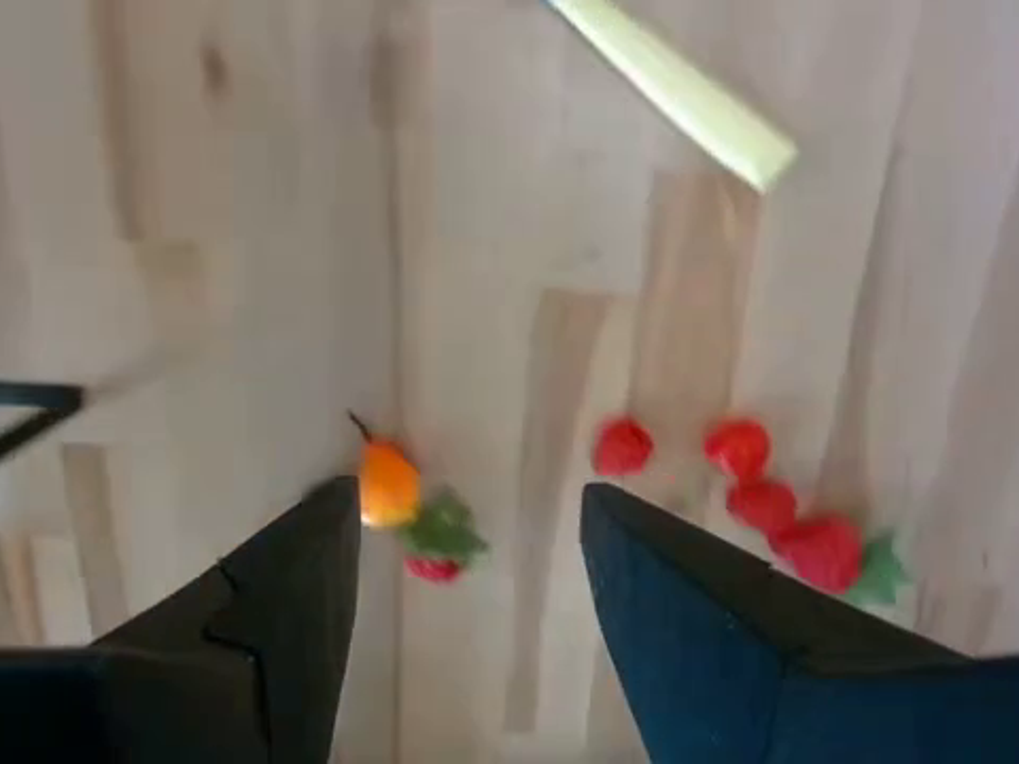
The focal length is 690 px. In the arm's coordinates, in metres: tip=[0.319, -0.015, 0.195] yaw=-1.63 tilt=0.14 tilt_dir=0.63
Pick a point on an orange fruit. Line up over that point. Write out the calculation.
Orange fruit: pixel (387, 487)
Going straight down, the gripper lands at: (476, 329)
Error right in the image ≈ -0.037 m
Error up in the image ≈ -0.066 m
Image right, in the arm's axes = (cos(yaw), sin(yaw)) = (cos(-1.63), sin(-1.63)) = (-0.059, -0.998)
Image up, in the arm's axes = (-sin(yaw), cos(yaw)) = (0.998, -0.059)
Move = error right · image right + error up · image up = -0.037 · (-0.059, -0.998) + (-0.066) · (0.998, -0.059) = (-0.064, 0.041) m
Target = tip + move = (0.319, -0.015) + (-0.064, 0.041) = (0.255, 0.026) m
Length of the move = √((-0.064)² + 0.041²) = 0.076 m
Lined up already (within 0.02 m)? 0.076 ≥ 0.02, so no
